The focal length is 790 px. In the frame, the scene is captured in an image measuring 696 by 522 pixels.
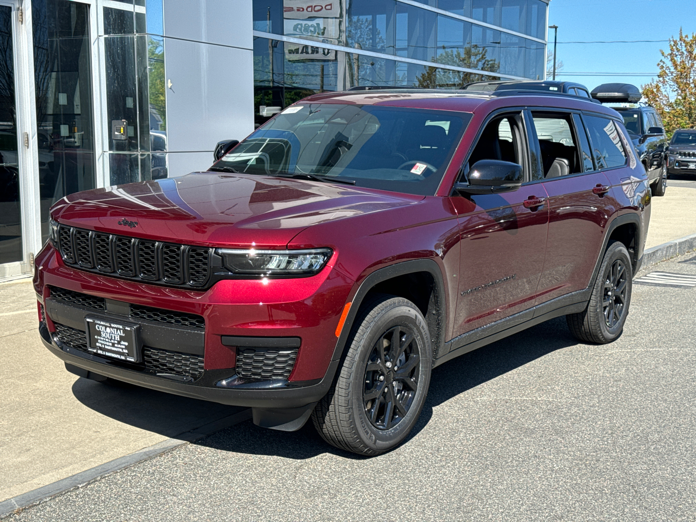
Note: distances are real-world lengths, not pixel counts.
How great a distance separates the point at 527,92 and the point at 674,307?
3.44 meters

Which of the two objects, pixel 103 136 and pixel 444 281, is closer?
pixel 444 281

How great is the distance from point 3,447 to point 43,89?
17.7 ft

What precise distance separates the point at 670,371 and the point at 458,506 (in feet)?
9.31

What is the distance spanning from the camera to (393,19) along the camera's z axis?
1716 centimetres

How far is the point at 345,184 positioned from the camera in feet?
14.9

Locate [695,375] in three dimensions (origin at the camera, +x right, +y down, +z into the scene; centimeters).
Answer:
(247, 81, 561)

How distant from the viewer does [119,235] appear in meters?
3.77

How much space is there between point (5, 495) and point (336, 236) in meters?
1.88

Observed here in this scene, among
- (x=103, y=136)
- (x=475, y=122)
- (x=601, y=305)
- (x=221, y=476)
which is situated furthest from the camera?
(x=103, y=136)

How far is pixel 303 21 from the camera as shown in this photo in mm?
13992

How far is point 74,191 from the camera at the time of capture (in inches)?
349

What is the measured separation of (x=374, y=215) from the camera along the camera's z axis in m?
3.92

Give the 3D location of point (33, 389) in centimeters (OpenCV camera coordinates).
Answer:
(-192, 79, 482)

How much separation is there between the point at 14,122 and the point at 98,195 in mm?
4363

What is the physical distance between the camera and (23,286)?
7.68 metres

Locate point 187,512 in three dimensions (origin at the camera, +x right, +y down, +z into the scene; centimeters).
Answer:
(-70, 109, 343)

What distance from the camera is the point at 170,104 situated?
9.25 m

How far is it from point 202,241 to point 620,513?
2.22m

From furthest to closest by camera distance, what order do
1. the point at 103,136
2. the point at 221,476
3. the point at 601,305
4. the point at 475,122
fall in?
the point at 103,136, the point at 601,305, the point at 475,122, the point at 221,476

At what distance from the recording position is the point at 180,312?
11.7 feet

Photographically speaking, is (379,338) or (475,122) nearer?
(379,338)
